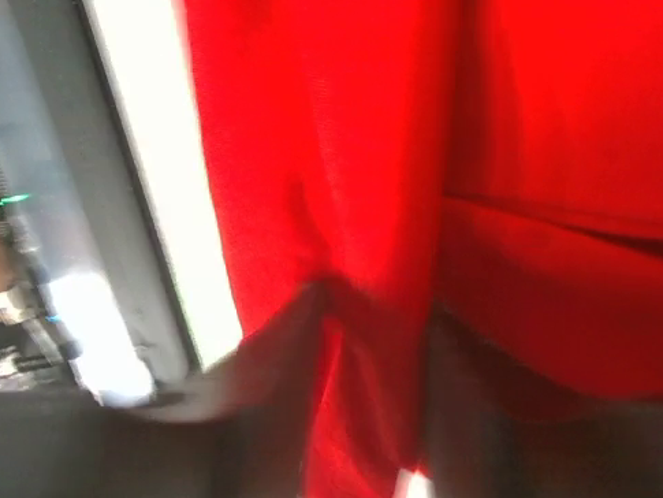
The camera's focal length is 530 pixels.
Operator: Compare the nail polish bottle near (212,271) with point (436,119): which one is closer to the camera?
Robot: not in frame
